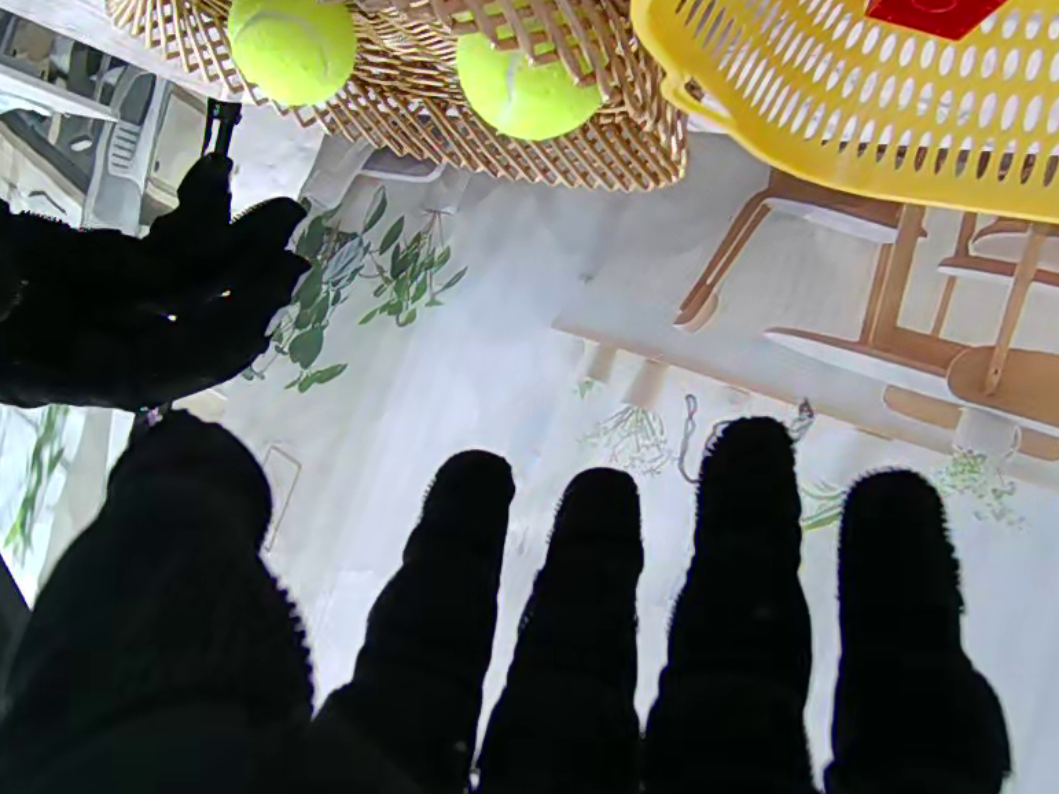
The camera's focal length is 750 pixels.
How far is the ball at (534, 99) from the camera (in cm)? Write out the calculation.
Physical size ≈ 5.7 cm
Edges: (456, 71), (587, 119)
Size in the image = √((587 − 456)² + (119 − 71)²) = 140 px
Distance = focal length × physical size / size in the image = 750 × 5.7 / 140 = 30.5 cm
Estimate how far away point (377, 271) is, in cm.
102.4
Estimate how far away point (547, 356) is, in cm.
82.3
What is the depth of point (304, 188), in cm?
117.6
